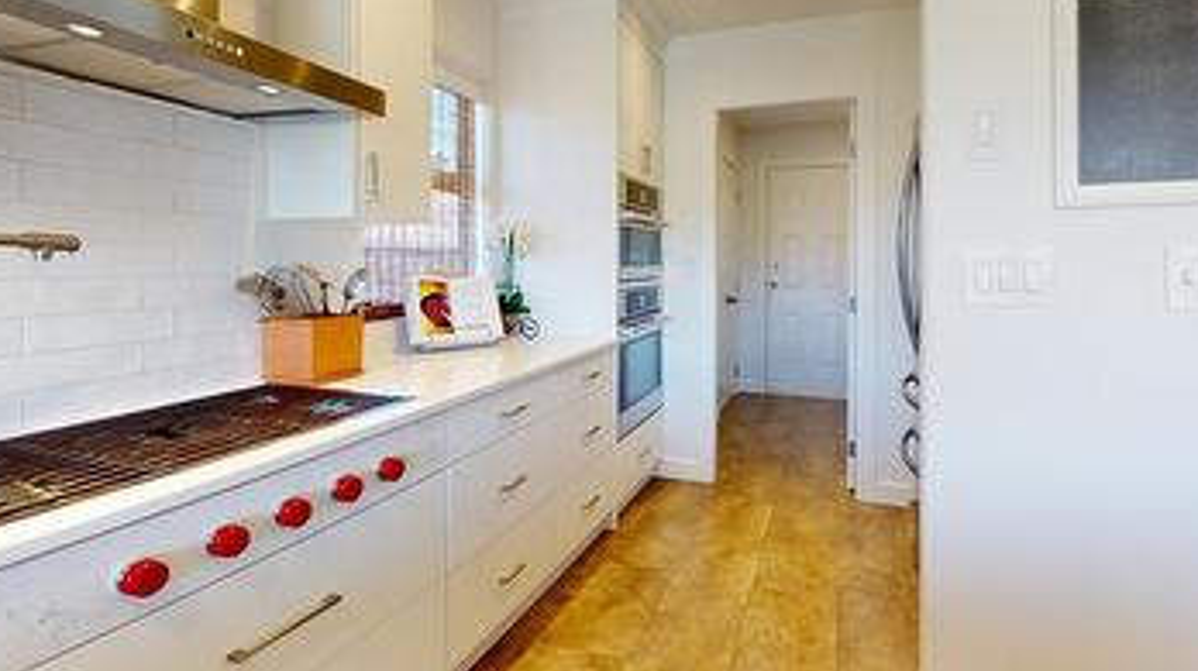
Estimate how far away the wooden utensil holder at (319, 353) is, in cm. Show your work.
Edges: (260, 351), (363, 348)
True span ≈ 28.2 cm
Span in pixels = √((363 - 260)² + (351 - 348)²) = 103 px
Focal length ≈ 680 px
Depth = focal length · true span / span in pixels = 680 · 28.2 / 103 = 186.2 cm
